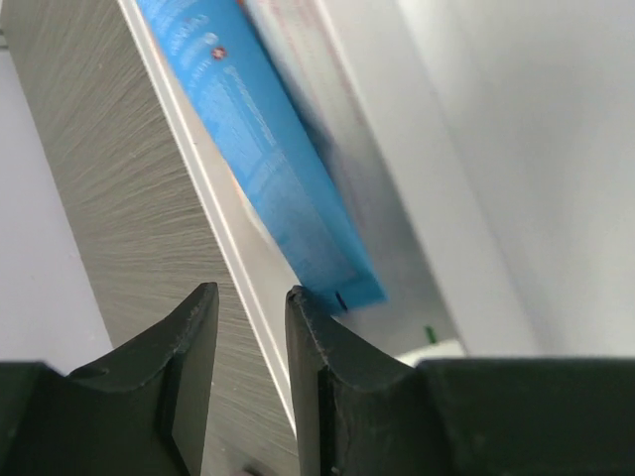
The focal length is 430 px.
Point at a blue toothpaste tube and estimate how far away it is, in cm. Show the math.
Position in the image: (214, 54)
Edges: (230, 166), (303, 127)
Size in pixels = sqrt((303 - 230)**2 + (166 - 127)**2) = 83 px
Physical size ~ 2.6 cm
Depth = focal length * physical size / size in pixels = 430 * 2.6 / 83 = 13.5 cm
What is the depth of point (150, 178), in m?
0.311
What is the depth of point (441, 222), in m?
0.134
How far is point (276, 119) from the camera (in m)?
0.126
